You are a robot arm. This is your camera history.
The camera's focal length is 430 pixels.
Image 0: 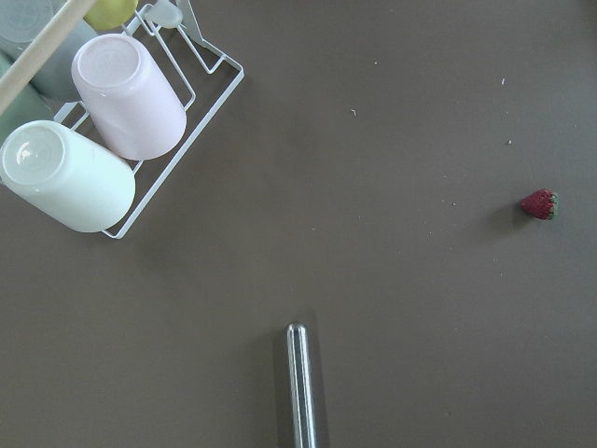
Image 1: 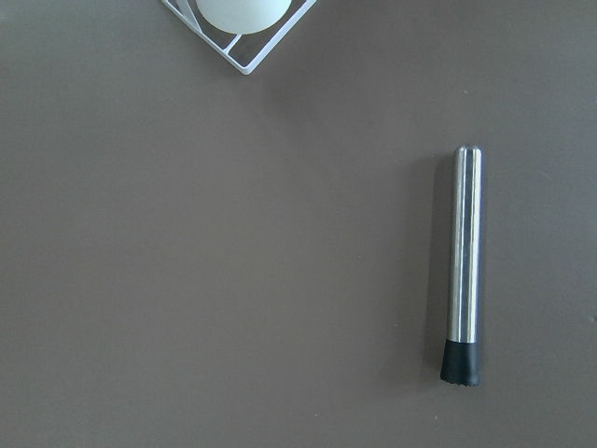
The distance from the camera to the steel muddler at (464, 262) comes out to 0.381 meters.
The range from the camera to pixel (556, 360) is 0.389 meters.
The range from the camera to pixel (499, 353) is 0.390 meters.
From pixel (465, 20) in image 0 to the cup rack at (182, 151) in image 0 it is 0.356 meters.
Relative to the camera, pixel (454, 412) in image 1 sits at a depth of 0.387 meters.
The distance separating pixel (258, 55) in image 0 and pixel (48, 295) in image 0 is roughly 0.340 meters.
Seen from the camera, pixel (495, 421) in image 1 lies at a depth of 0.386 meters.
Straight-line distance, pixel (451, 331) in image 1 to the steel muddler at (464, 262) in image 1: 0.062 meters.
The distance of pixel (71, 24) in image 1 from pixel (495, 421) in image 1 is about 0.534 meters.
